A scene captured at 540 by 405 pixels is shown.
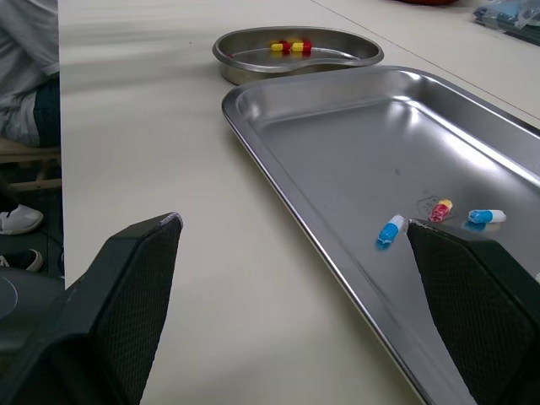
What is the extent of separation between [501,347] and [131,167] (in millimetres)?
213

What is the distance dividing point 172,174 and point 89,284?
160mm

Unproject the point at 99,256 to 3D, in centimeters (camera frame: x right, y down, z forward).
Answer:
(-3.5, 1.1, 6.7)

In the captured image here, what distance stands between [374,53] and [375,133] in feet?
0.446

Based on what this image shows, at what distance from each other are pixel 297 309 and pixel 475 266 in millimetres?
94

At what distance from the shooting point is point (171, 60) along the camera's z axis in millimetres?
346

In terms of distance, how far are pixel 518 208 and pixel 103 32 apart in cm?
46.3

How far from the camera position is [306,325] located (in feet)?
0.475

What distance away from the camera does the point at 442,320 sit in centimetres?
8.2

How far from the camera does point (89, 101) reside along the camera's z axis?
0.913 feet

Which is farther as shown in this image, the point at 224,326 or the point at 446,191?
the point at 446,191

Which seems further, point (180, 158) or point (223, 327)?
point (180, 158)

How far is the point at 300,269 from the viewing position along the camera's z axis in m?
0.166

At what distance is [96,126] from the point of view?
0.823 feet

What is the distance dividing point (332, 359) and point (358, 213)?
0.089 m

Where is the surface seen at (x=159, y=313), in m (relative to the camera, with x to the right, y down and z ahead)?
(-0.028, 0.028, 0.082)

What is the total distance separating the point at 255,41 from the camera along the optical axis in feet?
1.225

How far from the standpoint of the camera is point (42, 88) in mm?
903

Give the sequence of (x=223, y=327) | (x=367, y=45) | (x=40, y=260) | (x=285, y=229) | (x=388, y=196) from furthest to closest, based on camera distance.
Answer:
(x=40, y=260) → (x=367, y=45) → (x=388, y=196) → (x=285, y=229) → (x=223, y=327)

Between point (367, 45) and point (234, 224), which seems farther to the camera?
point (367, 45)

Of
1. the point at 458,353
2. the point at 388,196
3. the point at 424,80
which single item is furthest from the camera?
the point at 424,80

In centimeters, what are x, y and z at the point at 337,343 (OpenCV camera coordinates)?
(2.9, 6.0, 13.9)

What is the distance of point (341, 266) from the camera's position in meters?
0.141
